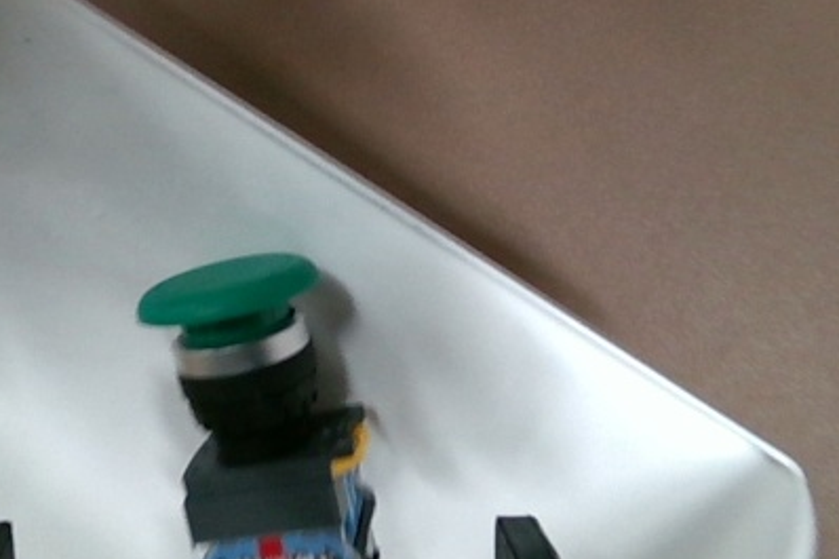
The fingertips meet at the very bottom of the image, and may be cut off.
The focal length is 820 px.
What lateral correction lines the TCP up with the green cap located at [222, 304]? Answer in inches. Number only. Count left as positive.
+0.3
Estimate the vertical offset, in the gripper frame, from the end-effector axis to the green cap located at [222, 304]. Answer in inches. Number only. Use signs: + is up.
+1.7
How far must I push the gripper forward so the fingertips line up with the green cap located at [222, 304]? Answer in inches. Number only.
0.7
